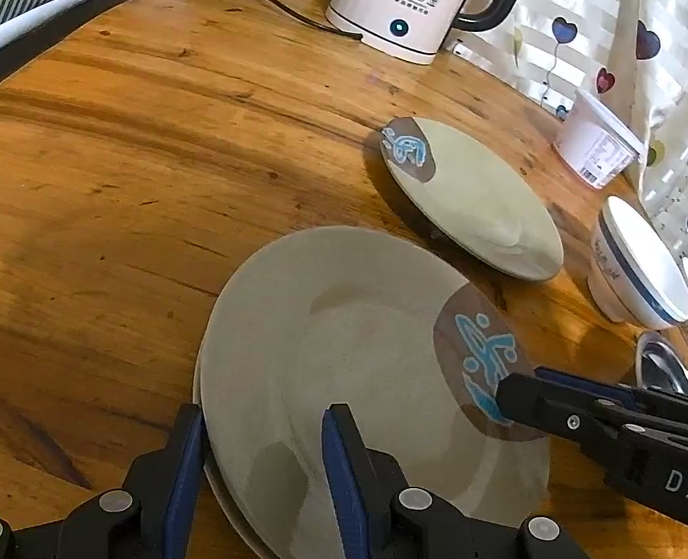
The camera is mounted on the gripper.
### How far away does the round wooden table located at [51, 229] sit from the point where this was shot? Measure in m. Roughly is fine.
0.15 metres

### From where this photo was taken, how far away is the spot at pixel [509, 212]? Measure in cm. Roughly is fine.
30 centimetres

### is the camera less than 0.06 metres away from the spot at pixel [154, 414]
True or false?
false

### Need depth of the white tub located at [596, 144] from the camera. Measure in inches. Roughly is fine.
17 inches

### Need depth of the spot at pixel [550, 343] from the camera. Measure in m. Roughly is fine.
0.25 metres

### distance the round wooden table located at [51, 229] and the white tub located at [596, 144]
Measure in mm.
539 millimetres

